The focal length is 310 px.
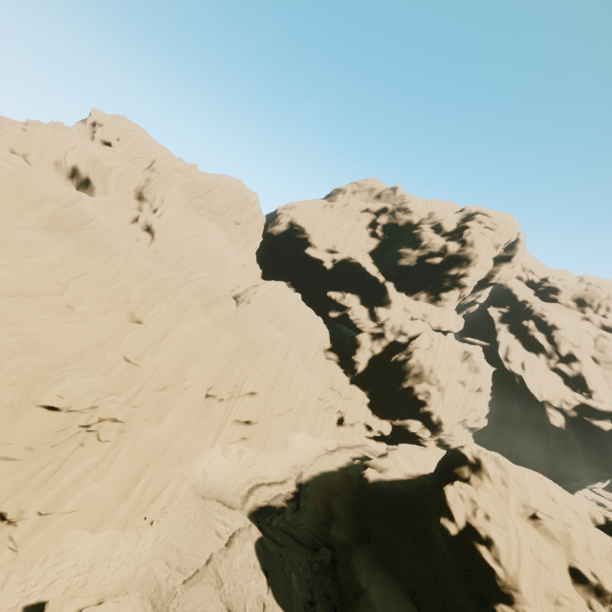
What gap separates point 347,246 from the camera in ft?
168

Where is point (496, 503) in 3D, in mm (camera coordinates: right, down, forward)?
(9673, 10012, 15516)

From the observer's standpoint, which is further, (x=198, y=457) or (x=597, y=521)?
(x=198, y=457)

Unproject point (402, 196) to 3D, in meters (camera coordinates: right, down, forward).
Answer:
(18.23, -20.76, 58.03)

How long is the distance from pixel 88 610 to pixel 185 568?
5196 millimetres

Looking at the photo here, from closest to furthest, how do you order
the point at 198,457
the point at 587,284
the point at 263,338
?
the point at 198,457 → the point at 263,338 → the point at 587,284

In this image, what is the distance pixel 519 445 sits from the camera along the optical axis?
4381 centimetres

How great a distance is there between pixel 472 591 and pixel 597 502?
2846 inches

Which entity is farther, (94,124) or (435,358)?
(94,124)

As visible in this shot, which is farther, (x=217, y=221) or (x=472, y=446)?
(x=217, y=221)

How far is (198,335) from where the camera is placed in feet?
78.1

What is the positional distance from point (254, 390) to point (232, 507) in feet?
29.1

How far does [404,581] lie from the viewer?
1777cm

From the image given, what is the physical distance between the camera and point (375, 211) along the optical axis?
55531mm

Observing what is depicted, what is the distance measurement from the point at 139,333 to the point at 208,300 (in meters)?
6.79

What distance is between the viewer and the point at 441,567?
16.8 metres

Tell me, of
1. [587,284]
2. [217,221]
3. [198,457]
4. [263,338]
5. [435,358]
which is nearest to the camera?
[198,457]

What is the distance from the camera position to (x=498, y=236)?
44.8 metres

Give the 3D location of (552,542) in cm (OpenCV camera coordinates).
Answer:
(1162, 1117, 1444)

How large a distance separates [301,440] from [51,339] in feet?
79.3

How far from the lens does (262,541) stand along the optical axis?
19.3m

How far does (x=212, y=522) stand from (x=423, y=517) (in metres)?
13.0

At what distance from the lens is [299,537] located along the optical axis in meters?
20.8
